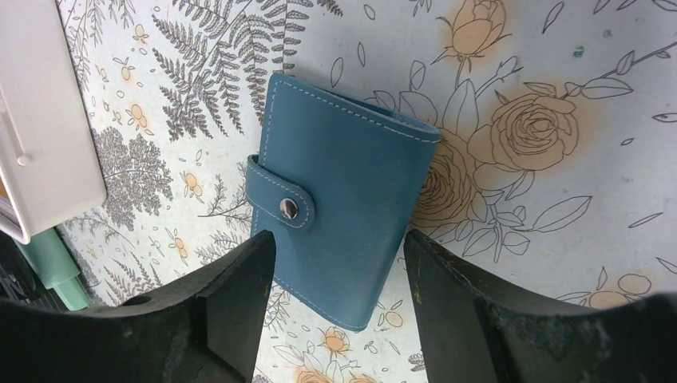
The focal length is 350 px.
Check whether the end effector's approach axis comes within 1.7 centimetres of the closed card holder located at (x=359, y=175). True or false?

False.

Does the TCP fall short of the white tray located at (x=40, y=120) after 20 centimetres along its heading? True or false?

False.

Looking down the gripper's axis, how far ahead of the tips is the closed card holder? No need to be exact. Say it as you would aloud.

One centimetre.

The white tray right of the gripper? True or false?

False.

